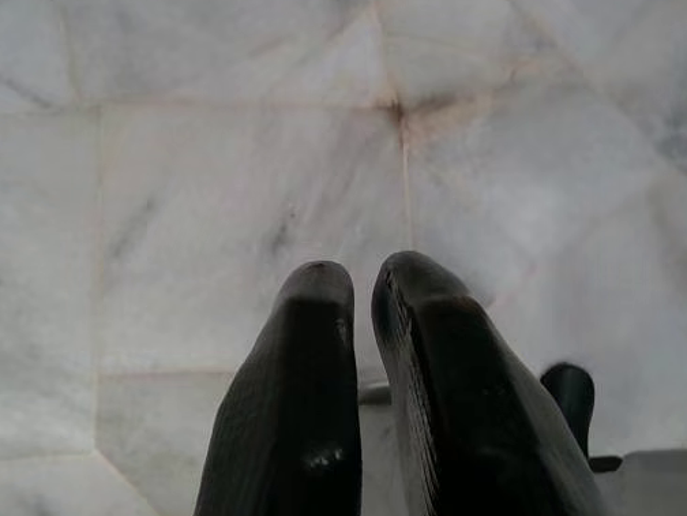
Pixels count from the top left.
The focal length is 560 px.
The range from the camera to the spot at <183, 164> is 68.0 centimetres.
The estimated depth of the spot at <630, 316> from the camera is 72.2 centimetres.
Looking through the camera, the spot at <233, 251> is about 68.0 centimetres away.
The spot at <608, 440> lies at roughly 70.6 centimetres from the camera.
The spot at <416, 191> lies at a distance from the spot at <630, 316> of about 31.9 centimetres.
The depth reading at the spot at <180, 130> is 68.2 centimetres.
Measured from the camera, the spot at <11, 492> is 64.4 centimetres away.
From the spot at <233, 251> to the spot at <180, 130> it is 16.7 centimetres.
